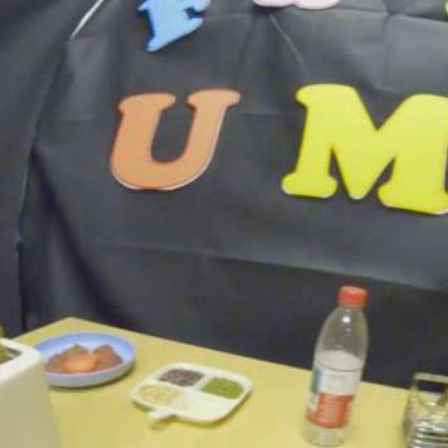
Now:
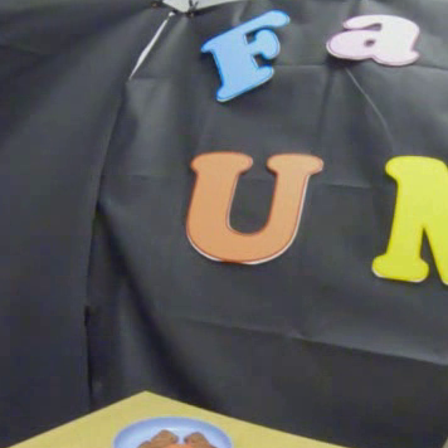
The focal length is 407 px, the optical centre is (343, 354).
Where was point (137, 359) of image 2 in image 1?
[66, 288]
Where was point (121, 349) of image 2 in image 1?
[52, 280]
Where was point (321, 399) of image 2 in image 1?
[232, 316]
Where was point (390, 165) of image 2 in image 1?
[301, 93]
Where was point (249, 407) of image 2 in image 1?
[166, 328]
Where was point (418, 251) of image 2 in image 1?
[326, 168]
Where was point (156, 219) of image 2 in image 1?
[84, 157]
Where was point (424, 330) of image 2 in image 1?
[334, 244]
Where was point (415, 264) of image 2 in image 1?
[324, 181]
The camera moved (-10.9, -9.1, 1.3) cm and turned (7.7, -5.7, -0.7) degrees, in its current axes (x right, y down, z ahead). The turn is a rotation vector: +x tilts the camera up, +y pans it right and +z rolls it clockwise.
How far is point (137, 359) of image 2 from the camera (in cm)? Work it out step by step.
In image 1: (66, 288)
Lens distortion: too large to triangulate
Depth by eye ≈ 95.4 cm
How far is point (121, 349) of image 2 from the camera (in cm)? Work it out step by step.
In image 1: (52, 280)
Lens distortion: too large to triangulate
Depth by eye ≈ 95.0 cm
